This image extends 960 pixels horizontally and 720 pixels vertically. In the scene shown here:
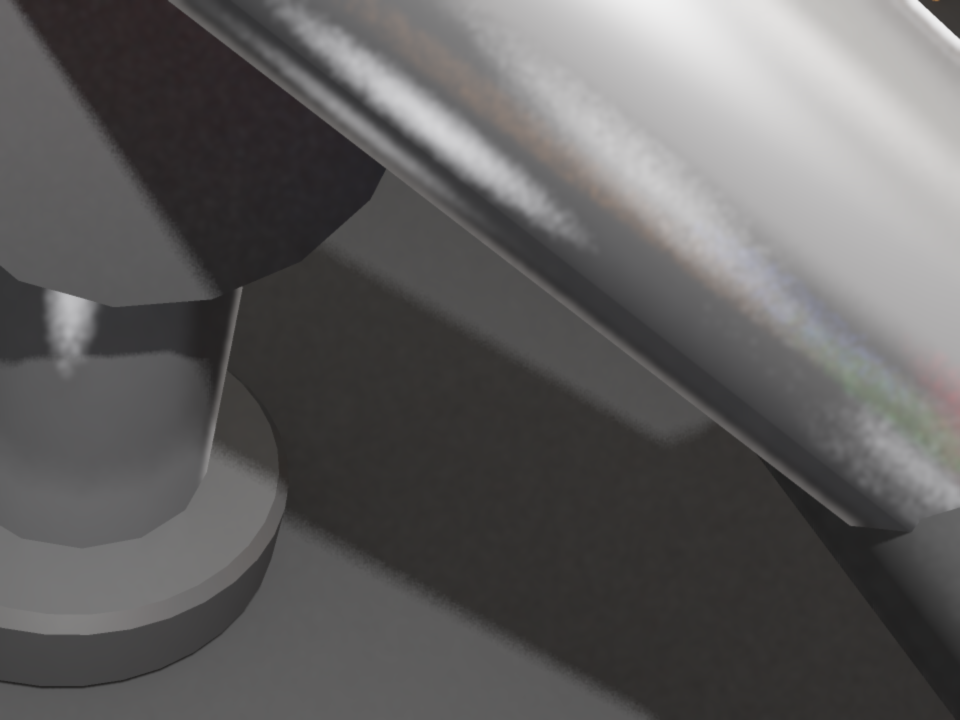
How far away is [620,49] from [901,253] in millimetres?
53

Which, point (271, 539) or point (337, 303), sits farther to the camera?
point (337, 303)

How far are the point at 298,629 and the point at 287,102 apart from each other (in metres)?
0.204

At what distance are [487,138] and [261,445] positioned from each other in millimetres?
241

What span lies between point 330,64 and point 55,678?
0.240 m

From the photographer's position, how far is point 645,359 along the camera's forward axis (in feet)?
0.670

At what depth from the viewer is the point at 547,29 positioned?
162 mm

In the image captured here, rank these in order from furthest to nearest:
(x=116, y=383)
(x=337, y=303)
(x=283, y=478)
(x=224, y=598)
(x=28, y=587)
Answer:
(x=337, y=303) → (x=283, y=478) → (x=224, y=598) → (x=28, y=587) → (x=116, y=383)

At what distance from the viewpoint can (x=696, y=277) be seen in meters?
0.178

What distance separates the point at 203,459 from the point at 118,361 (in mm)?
74

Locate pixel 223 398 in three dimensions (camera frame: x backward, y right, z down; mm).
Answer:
(-404, -90, 13)

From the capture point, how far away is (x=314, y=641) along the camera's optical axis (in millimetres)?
384

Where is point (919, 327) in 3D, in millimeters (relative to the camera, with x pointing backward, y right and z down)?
(-178, 68, -5)

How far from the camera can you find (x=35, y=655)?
1.087 feet

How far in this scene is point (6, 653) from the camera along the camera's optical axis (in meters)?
0.330

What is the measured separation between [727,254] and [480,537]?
0.911ft

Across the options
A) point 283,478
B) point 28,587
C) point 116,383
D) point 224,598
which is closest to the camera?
point 116,383

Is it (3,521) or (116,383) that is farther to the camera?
(3,521)

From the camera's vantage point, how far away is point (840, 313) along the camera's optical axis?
178 mm

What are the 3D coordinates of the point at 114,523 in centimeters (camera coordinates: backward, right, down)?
(-34.2, -10.8, 4.8)

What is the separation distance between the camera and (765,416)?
19.5cm

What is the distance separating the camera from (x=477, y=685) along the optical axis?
38.9 centimetres

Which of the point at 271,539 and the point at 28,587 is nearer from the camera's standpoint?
the point at 28,587
